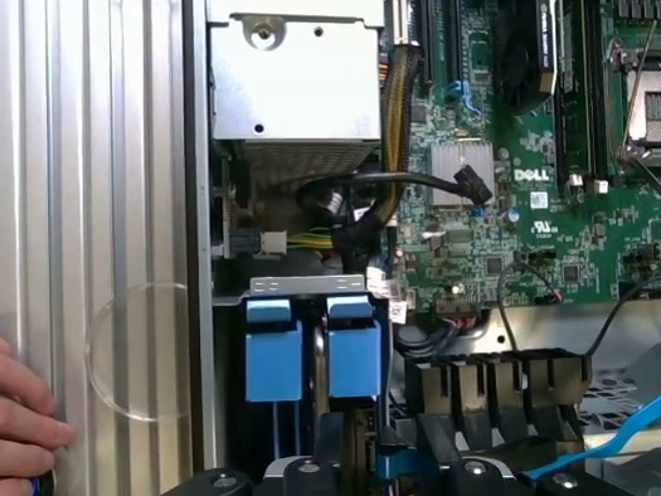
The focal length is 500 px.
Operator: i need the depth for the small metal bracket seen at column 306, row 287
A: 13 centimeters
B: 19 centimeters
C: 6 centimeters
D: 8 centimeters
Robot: B
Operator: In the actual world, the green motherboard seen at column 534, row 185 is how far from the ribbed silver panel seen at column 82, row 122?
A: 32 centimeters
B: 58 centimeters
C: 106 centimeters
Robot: A
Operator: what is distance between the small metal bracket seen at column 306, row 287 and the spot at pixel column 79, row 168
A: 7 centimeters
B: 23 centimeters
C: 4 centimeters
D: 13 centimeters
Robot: B
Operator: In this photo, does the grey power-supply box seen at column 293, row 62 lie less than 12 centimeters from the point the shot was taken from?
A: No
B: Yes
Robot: A
